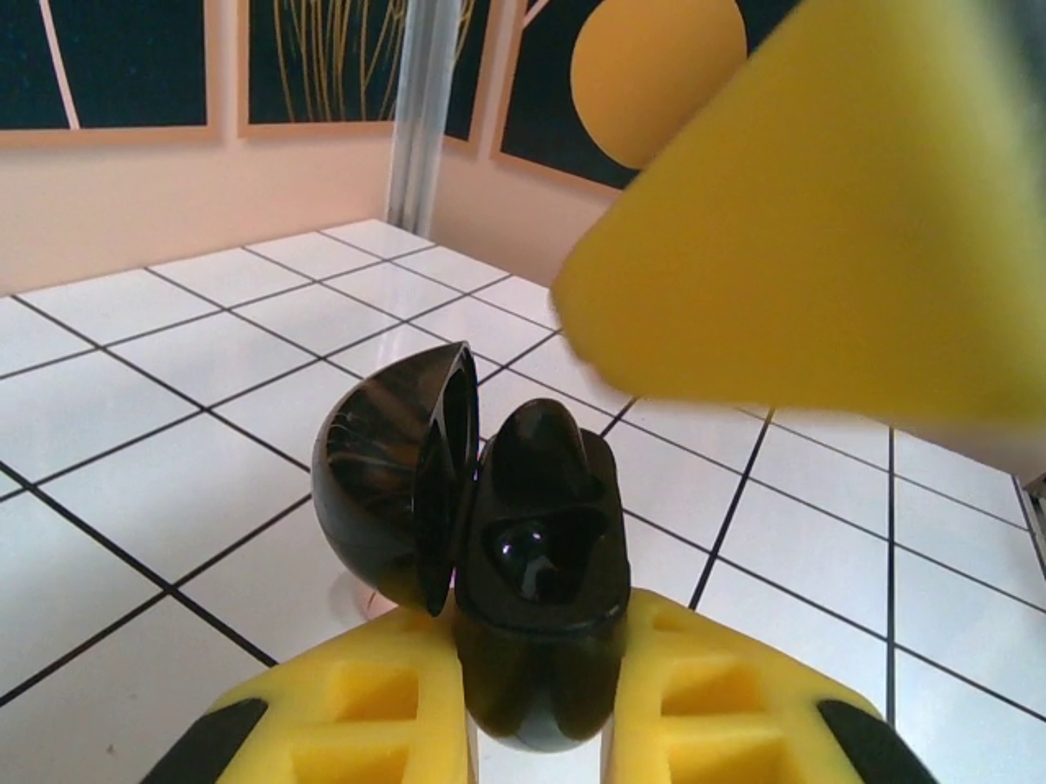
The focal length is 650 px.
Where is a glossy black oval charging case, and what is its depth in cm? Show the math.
Location: (528, 521)
Edges: (370, 378), (617, 672)
Apparent size = √((617 − 370)² + (672 − 378)²) = 384 px
Actual size ≈ 4.6 cm
Distance = focal length × actual size / apparent size = 650 × 4.6 / 384 = 7.8 cm
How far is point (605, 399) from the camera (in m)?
0.513
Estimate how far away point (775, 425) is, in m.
0.535
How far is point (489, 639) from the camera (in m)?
0.067
